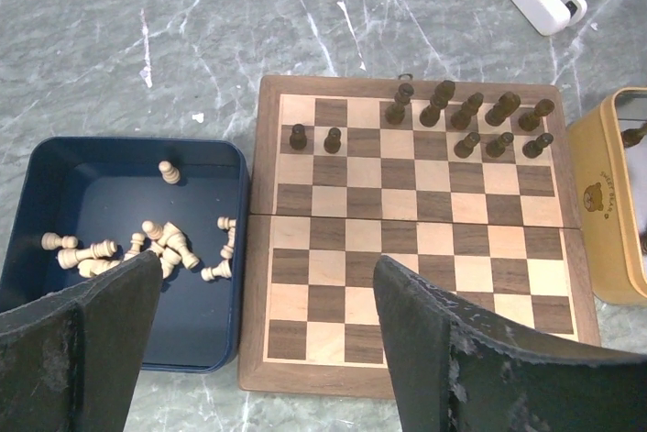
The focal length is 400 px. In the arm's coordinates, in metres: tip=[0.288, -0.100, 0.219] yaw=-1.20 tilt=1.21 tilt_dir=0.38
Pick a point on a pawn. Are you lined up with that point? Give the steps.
Pawn: at (465, 147)
Where the gripper would land, going straight down: (276, 307)
Error right in the image ~ 0.165 m
Error up in the image ~ 0.138 m
Image right, in the arm's axes = (cos(yaw), sin(yaw)) = (cos(-1.20), sin(-1.20)) = (0.362, -0.932)
Image up, in the arm's axes = (-sin(yaw), cos(yaw)) = (0.932, 0.362)
Move = error right * image right + error up * image up = 0.165 * (0.362, -0.932) + 0.138 * (0.932, 0.362) = (0.188, -0.104) m
Target = tip + move = (0.288, -0.100) + (0.188, -0.104) = (0.476, -0.204) m
Length of the move = sqrt(0.188**2 + (-0.104)**2) = 0.215 m
Lined up (within 0.02 m)? 0.215 >= 0.02, so no
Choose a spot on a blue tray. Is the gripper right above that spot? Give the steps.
Blue tray: at (95, 189)
Where the gripper would land, going straight down: (276, 307)
Error right in the image ~ -0.179 m
Error up in the image ~ 0.111 m
Image right, in the arm's axes = (cos(yaw), sin(yaw)) = (cos(-1.20), sin(-1.20)) = (0.362, -0.932)
Image up, in the arm's axes = (-sin(yaw), cos(yaw)) = (0.932, 0.362)
Move = error right * image right + error up * image up = -0.179 * (0.362, -0.932) + 0.111 * (0.932, 0.362) = (0.039, 0.207) m
Target = tip + move = (0.288, -0.100) + (0.039, 0.207) = (0.327, 0.107) m
Length of the move = sqrt(0.039**2 + 0.207**2) = 0.211 m
Lined up (within 0.02 m)? 0.211 >= 0.02, so no
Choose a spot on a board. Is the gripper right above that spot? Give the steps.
Board: at (473, 218)
Where the gripper would land, going straight down: (276, 307)
Error right in the image ~ 0.170 m
Error up in the image ~ 0.076 m
Image right, in the arm's axes = (cos(yaw), sin(yaw)) = (cos(-1.20), sin(-1.20)) = (0.362, -0.932)
Image up, in the arm's axes = (-sin(yaw), cos(yaw)) = (0.932, 0.362)
Move = error right * image right + error up * image up = 0.170 * (0.362, -0.932) + 0.076 * (0.932, 0.362) = (0.132, -0.131) m
Target = tip + move = (0.288, -0.100) + (0.132, -0.131) = (0.420, -0.231) m
Length of the move = sqrt(0.132**2 + (-0.131)**2) = 0.186 m
Lined up (within 0.02 m)? 0.186 >= 0.02, so no
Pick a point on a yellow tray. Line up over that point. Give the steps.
Yellow tray: at (624, 207)
Where the gripper would land, going straight down: (276, 307)
Error right in the image ~ 0.280 m
Error up in the image ~ 0.078 m
Image right, in the arm's axes = (cos(yaw), sin(yaw)) = (cos(-1.20), sin(-1.20)) = (0.362, -0.932)
Image up, in the arm's axes = (-sin(yaw), cos(yaw)) = (0.932, 0.362)
Move = error right * image right + error up * image up = 0.280 * (0.362, -0.932) + 0.078 * (0.932, 0.362) = (0.174, -0.233) m
Target = tip + move = (0.288, -0.100) + (0.174, -0.233) = (0.462, -0.333) m
Length of the move = sqrt(0.174**2 + (-0.233)**2) = 0.291 m
Lined up before the move (within 0.02 m)? 0.291 >= 0.02, so no
